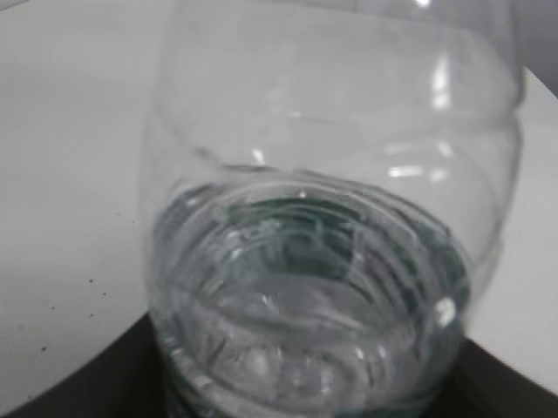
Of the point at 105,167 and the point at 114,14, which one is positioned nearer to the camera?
the point at 105,167

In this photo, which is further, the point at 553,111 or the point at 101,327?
the point at 553,111

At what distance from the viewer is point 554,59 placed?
466 millimetres

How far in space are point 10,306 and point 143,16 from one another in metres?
0.328

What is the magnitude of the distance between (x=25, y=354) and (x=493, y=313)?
0.182 metres

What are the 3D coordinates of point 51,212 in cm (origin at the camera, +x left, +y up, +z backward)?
(10.9, -0.8, -20.7)

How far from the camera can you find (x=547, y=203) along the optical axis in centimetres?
24.6

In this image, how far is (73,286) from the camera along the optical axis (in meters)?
0.175

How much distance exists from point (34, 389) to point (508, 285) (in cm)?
19.4

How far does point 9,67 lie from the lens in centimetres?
31.1

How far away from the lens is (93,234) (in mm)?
199

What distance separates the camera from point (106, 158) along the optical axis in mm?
244

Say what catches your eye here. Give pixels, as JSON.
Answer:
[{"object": "bottle", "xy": [323, 245]}]

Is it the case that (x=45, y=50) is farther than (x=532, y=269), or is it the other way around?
(x=45, y=50)

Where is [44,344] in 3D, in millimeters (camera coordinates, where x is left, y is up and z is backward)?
(84, -54, -155)

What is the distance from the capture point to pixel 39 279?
0.176m

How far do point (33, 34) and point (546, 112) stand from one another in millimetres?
414

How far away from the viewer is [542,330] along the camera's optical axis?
0.179 meters
